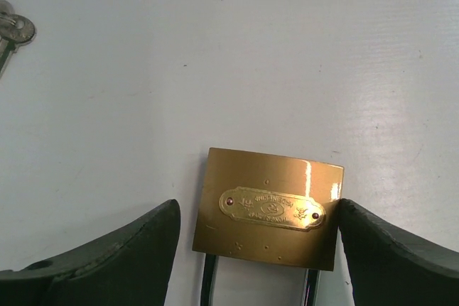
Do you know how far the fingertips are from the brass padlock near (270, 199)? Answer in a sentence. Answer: Measured from the fingertips, the brass padlock near (270, 199) is 1.0 cm away.
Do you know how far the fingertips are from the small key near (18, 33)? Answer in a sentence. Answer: Measured from the fingertips, the small key near (18, 33) is 17.1 cm away.
